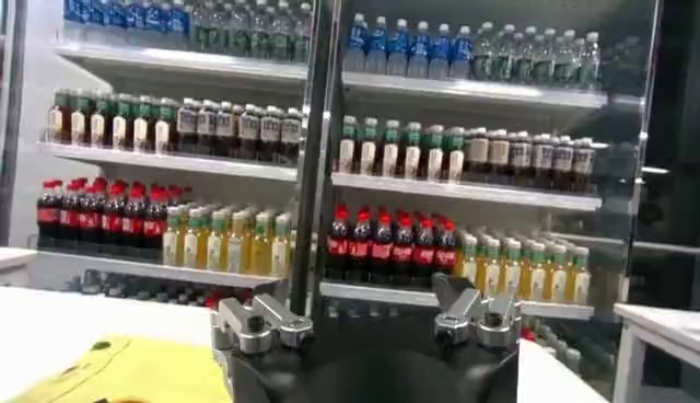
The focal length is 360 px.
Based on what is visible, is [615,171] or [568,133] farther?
[568,133]

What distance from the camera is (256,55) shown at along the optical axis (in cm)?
127.0

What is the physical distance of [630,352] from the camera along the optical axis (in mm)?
971

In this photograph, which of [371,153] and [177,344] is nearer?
[177,344]

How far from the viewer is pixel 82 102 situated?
4.049ft

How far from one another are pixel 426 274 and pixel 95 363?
3.100ft

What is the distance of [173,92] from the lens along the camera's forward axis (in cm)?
150.1

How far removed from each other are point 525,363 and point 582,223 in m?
0.92

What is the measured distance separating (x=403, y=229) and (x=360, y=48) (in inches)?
25.35

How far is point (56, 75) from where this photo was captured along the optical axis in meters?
1.84

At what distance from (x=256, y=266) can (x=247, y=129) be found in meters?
0.46

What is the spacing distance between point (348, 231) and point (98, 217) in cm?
83.6

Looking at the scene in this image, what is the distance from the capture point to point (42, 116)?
1.83 metres

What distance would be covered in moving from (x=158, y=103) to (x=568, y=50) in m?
1.42

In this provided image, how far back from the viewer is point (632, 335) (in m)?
0.97

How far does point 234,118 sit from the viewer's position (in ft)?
4.06

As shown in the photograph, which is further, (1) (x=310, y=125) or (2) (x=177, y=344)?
(1) (x=310, y=125)

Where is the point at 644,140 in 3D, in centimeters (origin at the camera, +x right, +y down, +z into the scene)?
(86.6, -20.2, 106.7)

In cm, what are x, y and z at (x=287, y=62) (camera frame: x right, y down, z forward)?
(-23.0, -49.7, 123.6)

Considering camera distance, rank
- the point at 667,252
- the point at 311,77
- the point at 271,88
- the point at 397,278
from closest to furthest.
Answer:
the point at 311,77, the point at 397,278, the point at 271,88, the point at 667,252

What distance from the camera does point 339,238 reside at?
1.19m

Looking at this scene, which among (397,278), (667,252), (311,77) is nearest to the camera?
(311,77)

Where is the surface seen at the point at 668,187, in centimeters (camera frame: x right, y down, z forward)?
(170.4, -11.2, 194.0)
